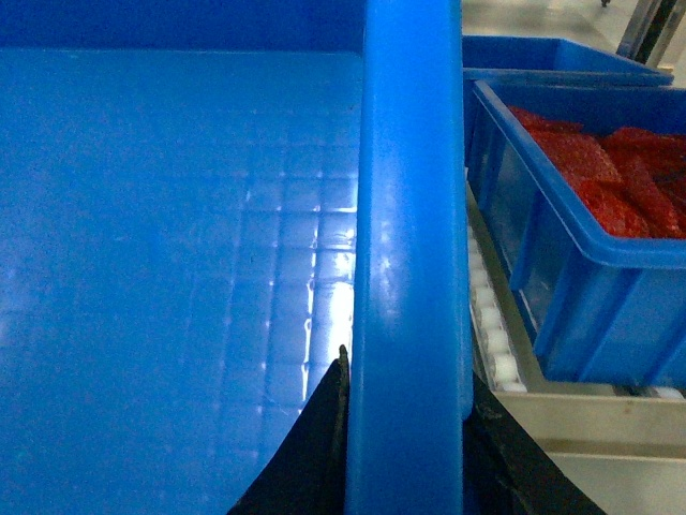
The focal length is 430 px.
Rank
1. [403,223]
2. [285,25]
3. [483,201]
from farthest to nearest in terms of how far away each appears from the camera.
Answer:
1. [483,201]
2. [285,25]
3. [403,223]

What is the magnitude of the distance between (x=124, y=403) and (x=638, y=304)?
37.0 centimetres

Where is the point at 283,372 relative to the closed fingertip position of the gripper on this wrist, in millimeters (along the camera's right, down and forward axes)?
(-42, 29, 109)

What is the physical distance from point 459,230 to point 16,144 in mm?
305

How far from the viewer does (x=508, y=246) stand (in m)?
0.494

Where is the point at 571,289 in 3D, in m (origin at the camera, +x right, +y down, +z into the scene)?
(0.180, 0.019, 0.350)

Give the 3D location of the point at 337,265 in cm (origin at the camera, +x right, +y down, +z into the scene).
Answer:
(-0.7, 0.0, 22.8)

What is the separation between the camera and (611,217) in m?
0.506

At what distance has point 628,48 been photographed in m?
0.959

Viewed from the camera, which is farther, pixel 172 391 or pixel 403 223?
pixel 172 391

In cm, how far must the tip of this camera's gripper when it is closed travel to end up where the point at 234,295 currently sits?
14.4

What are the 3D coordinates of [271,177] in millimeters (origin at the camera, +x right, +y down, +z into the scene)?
(-45, -51, 249)

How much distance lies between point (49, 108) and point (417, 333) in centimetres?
31.1

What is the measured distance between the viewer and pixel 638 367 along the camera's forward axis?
1.237ft

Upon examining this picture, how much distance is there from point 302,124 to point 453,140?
7.88 inches

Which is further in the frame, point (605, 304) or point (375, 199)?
point (605, 304)

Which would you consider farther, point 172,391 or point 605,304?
point 605,304

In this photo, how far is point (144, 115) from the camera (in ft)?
0.886

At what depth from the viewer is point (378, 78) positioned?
7.7 centimetres

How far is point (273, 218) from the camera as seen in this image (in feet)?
0.788

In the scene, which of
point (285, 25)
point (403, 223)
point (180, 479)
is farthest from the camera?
point (285, 25)

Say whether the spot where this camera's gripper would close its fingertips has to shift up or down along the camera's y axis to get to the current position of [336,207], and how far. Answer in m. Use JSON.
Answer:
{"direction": "up", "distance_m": 0.055}

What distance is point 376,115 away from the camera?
7.6cm

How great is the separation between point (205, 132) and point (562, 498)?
26.1 cm

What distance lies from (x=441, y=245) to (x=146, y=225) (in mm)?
219

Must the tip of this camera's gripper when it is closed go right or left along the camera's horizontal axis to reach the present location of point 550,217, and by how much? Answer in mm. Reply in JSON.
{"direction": "right", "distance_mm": 179}

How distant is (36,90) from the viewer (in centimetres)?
27.9
